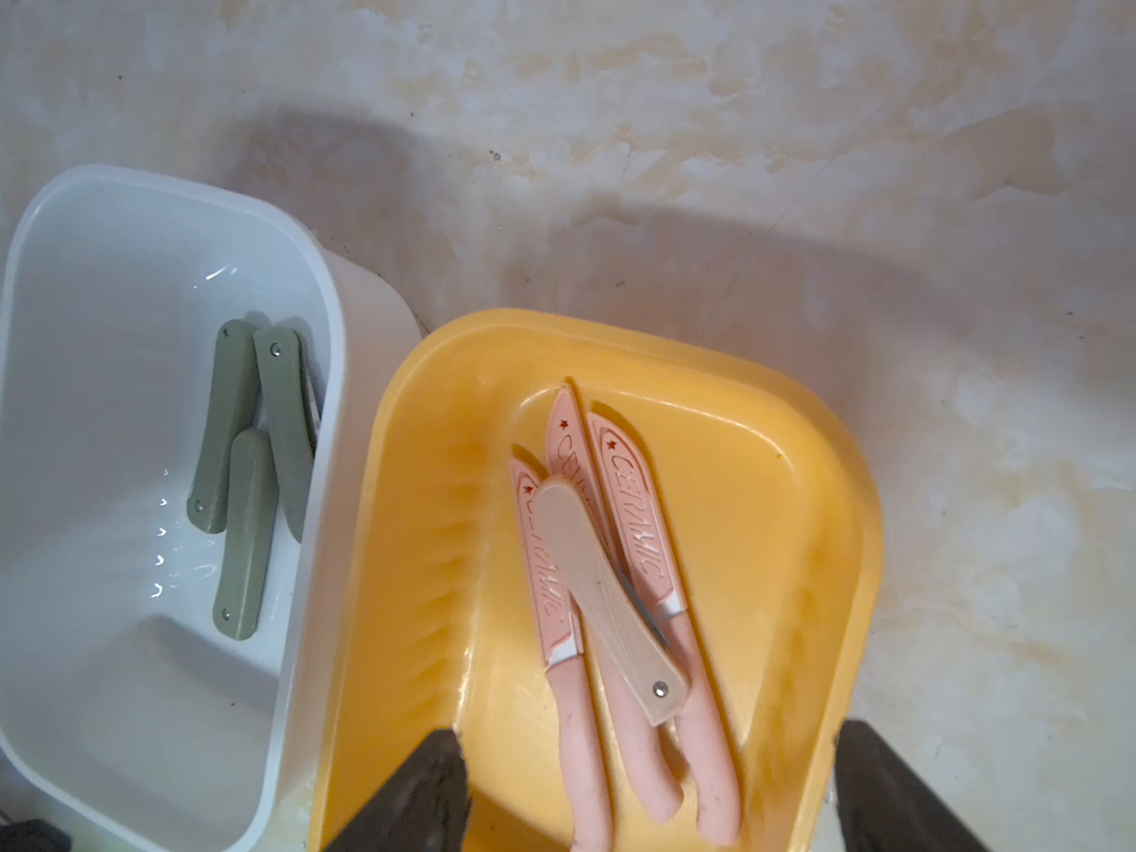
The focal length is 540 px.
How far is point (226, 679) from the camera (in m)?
0.289
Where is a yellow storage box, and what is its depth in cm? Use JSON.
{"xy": [776, 524], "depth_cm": 21.7}
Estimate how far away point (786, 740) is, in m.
0.194
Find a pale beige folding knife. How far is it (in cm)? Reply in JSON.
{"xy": [610, 599], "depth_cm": 23.2}
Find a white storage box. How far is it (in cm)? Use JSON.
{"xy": [115, 322], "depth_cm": 25.3}
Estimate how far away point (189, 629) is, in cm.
29.4
